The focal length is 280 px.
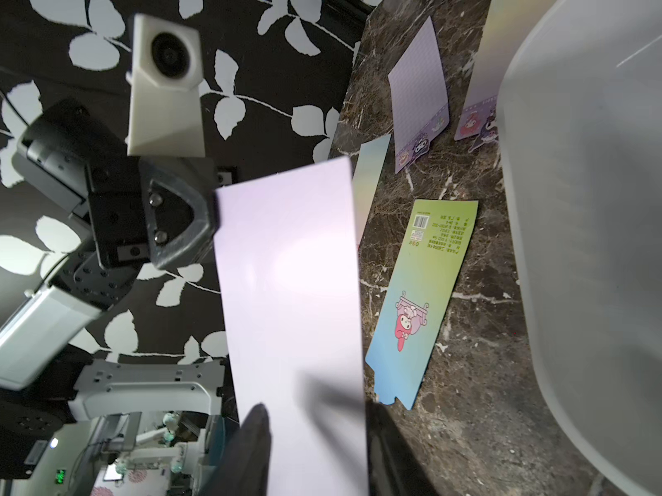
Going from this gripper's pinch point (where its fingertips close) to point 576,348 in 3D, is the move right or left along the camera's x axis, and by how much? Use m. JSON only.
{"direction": "right", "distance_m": 0.130}

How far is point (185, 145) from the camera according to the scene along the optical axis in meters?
0.182

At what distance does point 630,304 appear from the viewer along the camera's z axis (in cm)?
16.1

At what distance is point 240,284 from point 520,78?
0.206m

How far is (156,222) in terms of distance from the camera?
0.152 m

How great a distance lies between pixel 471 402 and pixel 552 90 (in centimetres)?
21.7

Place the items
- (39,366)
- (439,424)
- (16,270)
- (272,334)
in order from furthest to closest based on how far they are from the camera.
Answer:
(16,270)
(39,366)
(439,424)
(272,334)

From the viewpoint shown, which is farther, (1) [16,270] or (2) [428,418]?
(1) [16,270]

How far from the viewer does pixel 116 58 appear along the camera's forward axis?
1.811ft

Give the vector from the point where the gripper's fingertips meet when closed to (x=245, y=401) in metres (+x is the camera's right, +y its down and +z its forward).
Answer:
(-0.034, 0.013, 0.029)

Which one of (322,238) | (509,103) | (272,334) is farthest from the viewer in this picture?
(509,103)

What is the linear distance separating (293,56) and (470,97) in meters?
0.516

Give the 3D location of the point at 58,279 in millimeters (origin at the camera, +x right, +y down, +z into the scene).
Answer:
(-257, 27, 245)

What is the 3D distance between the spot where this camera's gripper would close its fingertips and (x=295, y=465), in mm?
29

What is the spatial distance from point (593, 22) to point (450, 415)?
274 millimetres

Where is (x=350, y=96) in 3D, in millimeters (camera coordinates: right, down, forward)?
(42, -325, 652)

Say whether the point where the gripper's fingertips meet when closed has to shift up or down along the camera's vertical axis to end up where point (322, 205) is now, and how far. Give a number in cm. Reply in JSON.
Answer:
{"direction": "up", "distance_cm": 6.4}

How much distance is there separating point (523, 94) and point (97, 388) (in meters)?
0.554

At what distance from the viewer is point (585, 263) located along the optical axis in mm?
167

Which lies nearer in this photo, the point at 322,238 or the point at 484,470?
the point at 322,238

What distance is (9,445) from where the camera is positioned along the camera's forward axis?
31.2 cm

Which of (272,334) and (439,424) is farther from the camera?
(439,424)

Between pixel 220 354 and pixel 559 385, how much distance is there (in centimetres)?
77.5

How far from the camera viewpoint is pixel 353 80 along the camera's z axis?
2.145 feet

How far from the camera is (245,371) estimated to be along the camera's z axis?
0.118m

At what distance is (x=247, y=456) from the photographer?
6.6 cm

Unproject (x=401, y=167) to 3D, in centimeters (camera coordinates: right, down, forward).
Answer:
(9.6, -10.4, 39.9)
